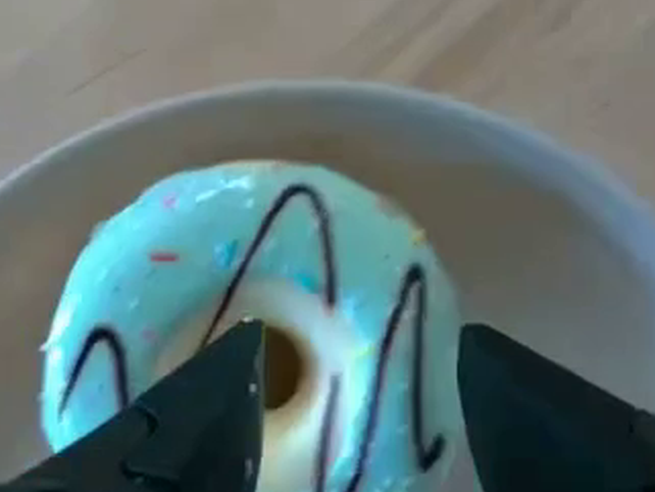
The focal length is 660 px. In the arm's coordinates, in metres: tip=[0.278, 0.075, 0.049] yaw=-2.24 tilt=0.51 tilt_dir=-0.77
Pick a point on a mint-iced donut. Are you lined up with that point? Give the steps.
Mint-iced donut: pixel (368, 327)
Where the gripper would land: (368, 357)
Offset right in the picture ~ 0.000 m
Offset up in the picture ~ 0.005 m
Picture right, in the arm's axes = (cos(yaw), sin(yaw)) = (cos(-2.24), sin(-2.24)) = (-0.620, -0.784)
Picture up, in the arm's axes = (-sin(yaw), cos(yaw)) = (0.784, -0.620)
Move = offset right * picture right + offset up * picture up = 0.000 * (-0.620, -0.784) + 0.005 * (0.784, -0.620) = (0.004, -0.003) m
Target = tip + move = (0.278, 0.075) + (0.004, -0.003) = (0.282, 0.072) m
Length of the move = sqrt(0.004**2 + (-0.003)**2) = 0.005 m
Lined up (within 0.02 m)? 0.005 < 0.02, so yes
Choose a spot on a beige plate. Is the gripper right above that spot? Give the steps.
Beige plate: pixel (617, 278)
Where the gripper would land: (368, 357)
Offset right in the picture ~ 0.062 m
Offset up in the picture ~ 0.017 m
Picture right, in the arm's axes = (cos(yaw), sin(yaw)) = (cos(-2.24), sin(-2.24)) = (-0.620, -0.784)
Picture up, in the arm's axes = (-sin(yaw), cos(yaw)) = (0.784, -0.620)
Move = offset right * picture right + offset up * picture up = 0.062 * (-0.620, -0.784) + 0.017 * (0.784, -0.620) = (-0.025, -0.059) m
Target = tip + move = (0.278, 0.075) + (-0.025, -0.059) = (0.253, 0.016) m
Length of the move = sqrt((-0.025)**2 + (-0.059)**2) = 0.064 m
Lined up (within 0.02 m)? 0.064 >= 0.02, so no
